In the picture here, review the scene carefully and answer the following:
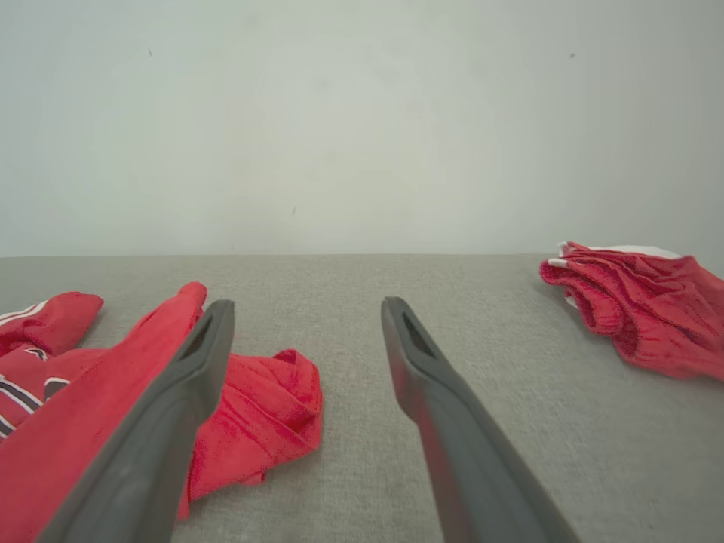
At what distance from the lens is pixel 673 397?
250 millimetres

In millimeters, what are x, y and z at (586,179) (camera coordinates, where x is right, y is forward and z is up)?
(316, 560, 131)

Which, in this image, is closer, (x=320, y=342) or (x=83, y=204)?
(x=320, y=342)

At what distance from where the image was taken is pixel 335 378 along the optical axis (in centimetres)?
25.3

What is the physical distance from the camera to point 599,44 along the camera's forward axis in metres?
0.48

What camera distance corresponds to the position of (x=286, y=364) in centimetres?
23.6

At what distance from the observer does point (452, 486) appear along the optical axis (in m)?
0.07

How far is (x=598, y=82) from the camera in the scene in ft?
1.65

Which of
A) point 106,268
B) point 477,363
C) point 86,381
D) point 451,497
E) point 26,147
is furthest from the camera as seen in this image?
point 26,147

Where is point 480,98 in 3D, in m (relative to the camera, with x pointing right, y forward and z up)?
(0.157, 0.516, 0.232)

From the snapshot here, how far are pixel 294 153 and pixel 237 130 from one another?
0.09 m

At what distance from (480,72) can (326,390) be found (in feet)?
1.51

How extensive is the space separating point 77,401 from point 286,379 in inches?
4.47

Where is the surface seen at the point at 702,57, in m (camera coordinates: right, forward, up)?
(0.423, 0.486, 0.266)

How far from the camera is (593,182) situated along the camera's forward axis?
562 millimetres

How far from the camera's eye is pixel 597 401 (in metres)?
0.24

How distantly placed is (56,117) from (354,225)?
51.1cm

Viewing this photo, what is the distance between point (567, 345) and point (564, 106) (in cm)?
37.5

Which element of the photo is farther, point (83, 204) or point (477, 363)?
point (83, 204)

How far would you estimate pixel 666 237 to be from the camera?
595mm

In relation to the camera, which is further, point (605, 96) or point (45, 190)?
point (45, 190)

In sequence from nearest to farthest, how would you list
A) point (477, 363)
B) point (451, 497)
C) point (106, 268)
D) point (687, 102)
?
1. point (451, 497)
2. point (477, 363)
3. point (106, 268)
4. point (687, 102)

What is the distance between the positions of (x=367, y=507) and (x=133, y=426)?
157mm
